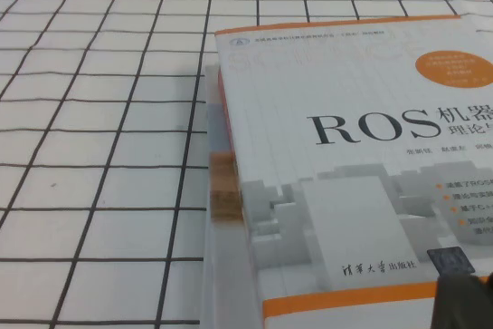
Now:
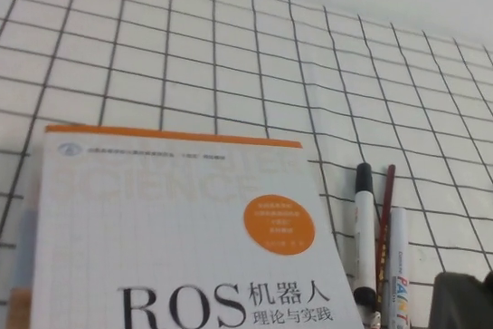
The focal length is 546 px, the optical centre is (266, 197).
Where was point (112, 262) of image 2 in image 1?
[296, 103]
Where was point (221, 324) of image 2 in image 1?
[416, 136]
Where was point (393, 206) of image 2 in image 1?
out of view
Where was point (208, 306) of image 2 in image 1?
[399, 125]
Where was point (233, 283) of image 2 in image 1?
[420, 109]
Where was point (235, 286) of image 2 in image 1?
[423, 111]
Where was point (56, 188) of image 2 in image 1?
[234, 63]
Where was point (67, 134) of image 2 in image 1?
[235, 32]
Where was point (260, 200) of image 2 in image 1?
[429, 55]
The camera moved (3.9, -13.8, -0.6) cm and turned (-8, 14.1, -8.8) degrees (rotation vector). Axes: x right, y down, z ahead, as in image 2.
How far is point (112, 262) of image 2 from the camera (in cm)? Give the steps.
In image 1: (296, 103)
Lens distortion: small
Without the rotation = (296, 103) rotated by (8, -14.1, 8.8) degrees = (180, 15)
Shift in y = 15 − 262 = -247 px
Pixels from centre = 15 − 197 = -182 px
Depth = (focal length × move down − pixels from centre × move ahead) ÷ shift = (546 × (-13.8) − (-182) × (-0.6)) ÷ (-247) = (-7534.8 − 109.2) ÷ (-247) = -7644 ÷ (-247) = 30.9 cm
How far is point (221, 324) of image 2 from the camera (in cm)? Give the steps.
In image 1: (416, 136)
Lens distortion: small
Without the rotation = (416, 136) rotated by (8, -14.1, 8.8) degrees = (293, 74)
Shift in y = 74 − 324 = -250 px
Pixels from centre = 74 − 197 = -123 px
Depth = (focal length × move down − pixels from centre × move ahead) ÷ shift = (546 × (-13.8) − (-123) × (-0.6)) ÷ (-250) = (-7534.8 − 73.8) ÷ (-250) = -7608.6 ÷ (-250) = 30.4 cm
